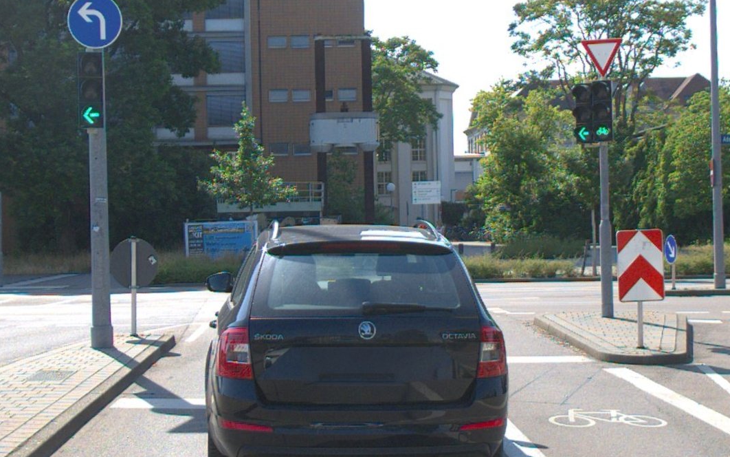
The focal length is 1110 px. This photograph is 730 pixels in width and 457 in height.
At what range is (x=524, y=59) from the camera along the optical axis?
69.6 m

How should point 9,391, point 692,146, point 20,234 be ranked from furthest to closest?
point 20,234, point 692,146, point 9,391

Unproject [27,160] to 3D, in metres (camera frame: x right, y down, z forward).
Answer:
(-14.85, -2.86, 48.40)

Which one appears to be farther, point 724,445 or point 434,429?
point 724,445

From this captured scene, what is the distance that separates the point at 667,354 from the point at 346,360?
738 centimetres

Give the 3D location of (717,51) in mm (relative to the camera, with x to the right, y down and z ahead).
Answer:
(7727, -3693, 24437)

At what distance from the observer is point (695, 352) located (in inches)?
500

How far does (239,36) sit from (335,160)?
52.1 feet

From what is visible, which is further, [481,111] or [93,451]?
[481,111]

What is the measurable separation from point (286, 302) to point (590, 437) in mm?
3252

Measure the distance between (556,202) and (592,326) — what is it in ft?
185

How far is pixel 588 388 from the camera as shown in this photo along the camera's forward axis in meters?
10.1

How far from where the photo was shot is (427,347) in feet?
18.2

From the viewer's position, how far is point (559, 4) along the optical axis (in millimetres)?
69093

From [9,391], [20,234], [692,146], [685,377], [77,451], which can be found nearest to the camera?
[77,451]

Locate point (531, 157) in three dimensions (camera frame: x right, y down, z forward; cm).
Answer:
(1112, -449, 7463)

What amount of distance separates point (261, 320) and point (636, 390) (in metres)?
5.35

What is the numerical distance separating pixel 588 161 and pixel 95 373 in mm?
29859

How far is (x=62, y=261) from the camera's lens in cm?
5310

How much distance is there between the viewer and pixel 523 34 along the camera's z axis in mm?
67271

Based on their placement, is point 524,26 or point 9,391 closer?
point 9,391

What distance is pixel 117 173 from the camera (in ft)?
170

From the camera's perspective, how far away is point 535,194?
71192 millimetres
